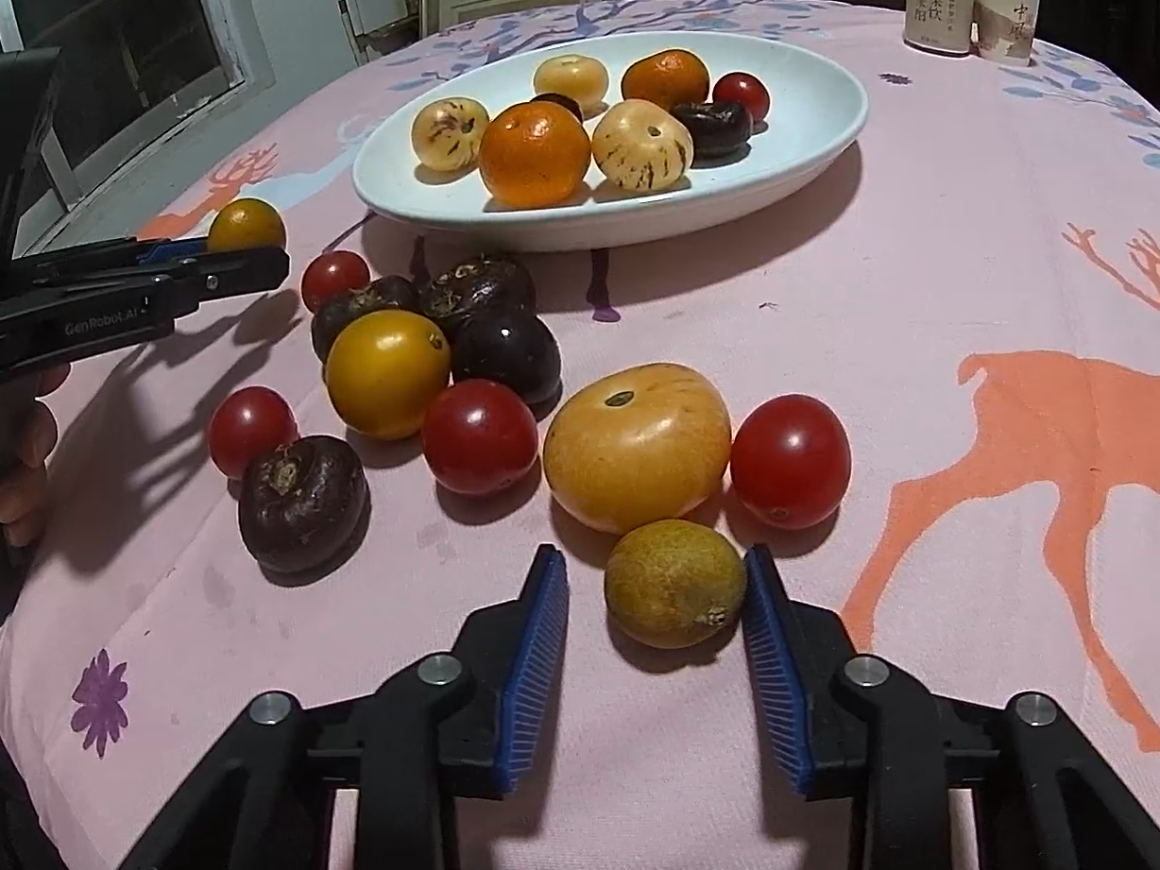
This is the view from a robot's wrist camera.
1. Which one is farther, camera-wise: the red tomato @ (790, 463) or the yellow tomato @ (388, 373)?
The yellow tomato
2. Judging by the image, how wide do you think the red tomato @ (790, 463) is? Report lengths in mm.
About 28 mm
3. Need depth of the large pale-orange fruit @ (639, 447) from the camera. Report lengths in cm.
About 12.2 cm
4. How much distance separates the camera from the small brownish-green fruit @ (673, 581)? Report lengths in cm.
About 10.8 cm
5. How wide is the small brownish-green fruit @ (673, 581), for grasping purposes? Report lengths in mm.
About 29 mm
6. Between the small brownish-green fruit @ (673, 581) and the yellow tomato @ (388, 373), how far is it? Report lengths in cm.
About 9.5 cm
